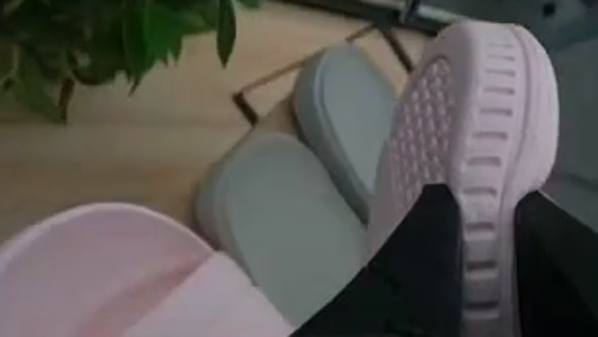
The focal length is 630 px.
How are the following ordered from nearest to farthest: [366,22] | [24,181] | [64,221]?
[64,221]
[24,181]
[366,22]

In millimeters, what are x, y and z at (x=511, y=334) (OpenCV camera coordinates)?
(32, 25, 92)

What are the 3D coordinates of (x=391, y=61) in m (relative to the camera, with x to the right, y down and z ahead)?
(0.109, -0.126, 0.724)

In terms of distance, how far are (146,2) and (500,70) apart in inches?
10.56

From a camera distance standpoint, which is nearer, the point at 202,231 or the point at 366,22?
the point at 202,231

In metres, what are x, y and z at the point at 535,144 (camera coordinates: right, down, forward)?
(0.041, -0.004, 0.104)

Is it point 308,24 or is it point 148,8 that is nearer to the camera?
point 148,8

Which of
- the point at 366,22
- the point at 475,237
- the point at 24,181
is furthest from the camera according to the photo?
the point at 366,22

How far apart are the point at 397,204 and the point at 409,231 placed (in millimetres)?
41

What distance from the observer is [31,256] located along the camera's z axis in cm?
27.2

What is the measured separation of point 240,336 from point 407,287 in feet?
0.758

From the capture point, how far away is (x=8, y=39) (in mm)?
384

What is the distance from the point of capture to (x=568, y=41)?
2.326m

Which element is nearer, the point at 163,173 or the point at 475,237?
the point at 475,237

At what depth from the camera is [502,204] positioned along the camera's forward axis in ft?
0.320

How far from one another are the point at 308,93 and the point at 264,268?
0.375ft

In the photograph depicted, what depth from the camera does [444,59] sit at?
0.127m

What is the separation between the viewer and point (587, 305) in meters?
0.063

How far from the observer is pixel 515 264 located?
0.091 meters

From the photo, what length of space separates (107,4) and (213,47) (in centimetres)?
22.7

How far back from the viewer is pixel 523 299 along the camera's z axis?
86 millimetres

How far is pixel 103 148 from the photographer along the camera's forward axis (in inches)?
19.31

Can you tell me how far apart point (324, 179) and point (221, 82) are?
0.739ft
